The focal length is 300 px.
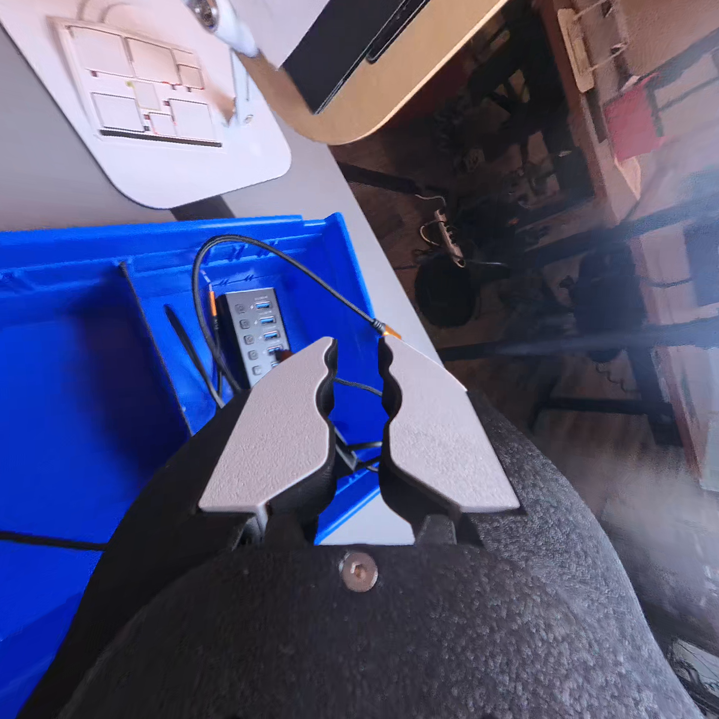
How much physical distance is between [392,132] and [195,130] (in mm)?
1516

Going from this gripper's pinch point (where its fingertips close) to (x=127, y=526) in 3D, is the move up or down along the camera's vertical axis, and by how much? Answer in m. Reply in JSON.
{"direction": "down", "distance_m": 0.041}

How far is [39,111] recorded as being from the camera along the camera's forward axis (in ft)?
0.702

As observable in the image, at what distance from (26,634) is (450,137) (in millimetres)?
2151

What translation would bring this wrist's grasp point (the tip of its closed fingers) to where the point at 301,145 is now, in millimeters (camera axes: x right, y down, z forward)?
(-63, -226, 186)

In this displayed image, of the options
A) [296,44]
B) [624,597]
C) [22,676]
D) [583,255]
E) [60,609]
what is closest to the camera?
[624,597]

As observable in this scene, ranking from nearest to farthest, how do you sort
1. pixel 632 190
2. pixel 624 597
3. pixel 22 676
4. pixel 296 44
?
pixel 624 597, pixel 296 44, pixel 22 676, pixel 632 190

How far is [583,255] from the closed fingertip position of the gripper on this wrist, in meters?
2.017

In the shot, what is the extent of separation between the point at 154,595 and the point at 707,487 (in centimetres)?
642.9

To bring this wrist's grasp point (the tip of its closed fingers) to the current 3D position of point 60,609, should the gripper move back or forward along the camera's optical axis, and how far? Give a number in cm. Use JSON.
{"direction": "forward", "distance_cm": 5.2}

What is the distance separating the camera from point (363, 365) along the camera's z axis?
0.864 feet

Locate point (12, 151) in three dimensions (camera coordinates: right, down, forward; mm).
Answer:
(-236, -141, 205)

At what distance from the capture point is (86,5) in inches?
8.95

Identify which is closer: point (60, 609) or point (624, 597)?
point (624, 597)

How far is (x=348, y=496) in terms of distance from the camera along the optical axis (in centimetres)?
23.4

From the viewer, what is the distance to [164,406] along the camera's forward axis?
24.2cm

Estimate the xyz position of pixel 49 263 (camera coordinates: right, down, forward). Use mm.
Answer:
(-158, -49, 154)

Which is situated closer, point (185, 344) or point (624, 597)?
point (624, 597)

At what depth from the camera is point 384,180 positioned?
4.615ft

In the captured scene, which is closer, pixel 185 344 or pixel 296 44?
pixel 296 44

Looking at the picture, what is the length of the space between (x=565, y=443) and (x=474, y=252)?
1.672 m

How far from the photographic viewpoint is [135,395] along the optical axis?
0.232 m

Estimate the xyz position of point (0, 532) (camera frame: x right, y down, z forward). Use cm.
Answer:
(-21.8, 10.5, 18.3)

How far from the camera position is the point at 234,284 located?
27.9 centimetres

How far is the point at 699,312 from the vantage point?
1551mm

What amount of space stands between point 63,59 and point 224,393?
27.1 centimetres

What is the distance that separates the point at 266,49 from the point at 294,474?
181 millimetres
